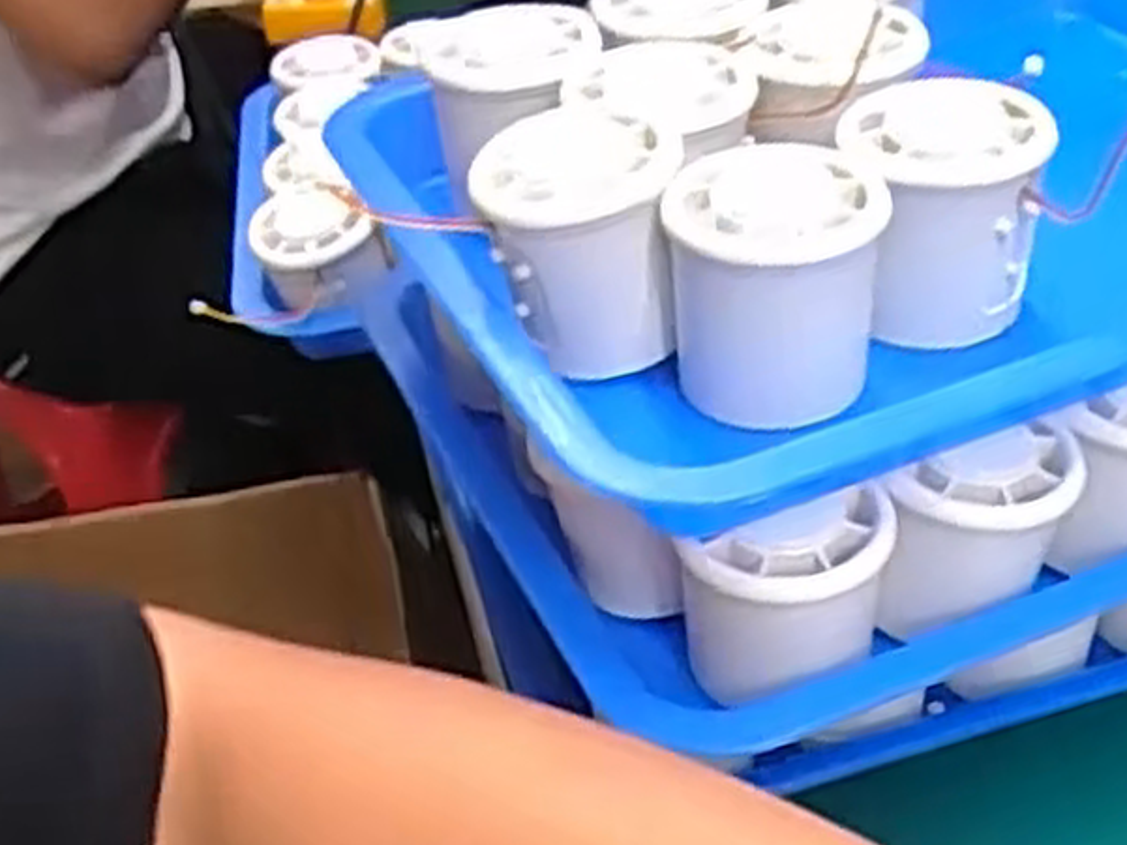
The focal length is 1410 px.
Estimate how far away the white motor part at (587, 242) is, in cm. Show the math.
Endpoints: (576, 102), (576, 382)
True size ≈ 7.9 cm
Size in pixels = 382 − 102 = 280 px
Depth = focal length × true size ÷ size in pixels = 1410 × 7.9 ÷ 280 = 39.8 cm
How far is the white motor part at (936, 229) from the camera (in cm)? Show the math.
Endpoints: (946, 76), (946, 351)
True size ≈ 7.7 cm
Size in pixels = 351 − 76 = 275 px
Depth = focal length × true size ÷ size in pixels = 1410 × 7.7 ÷ 275 = 39.5 cm
